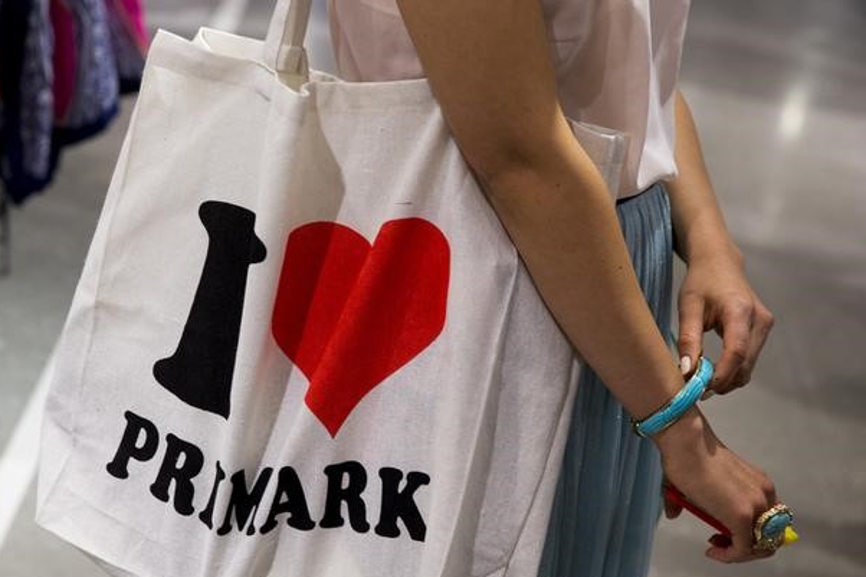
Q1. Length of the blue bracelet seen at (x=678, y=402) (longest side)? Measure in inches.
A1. 2.5 inches or so.

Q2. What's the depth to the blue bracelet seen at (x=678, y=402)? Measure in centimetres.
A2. The blue bracelet seen at (x=678, y=402) sits about 155.5 centimetres away.

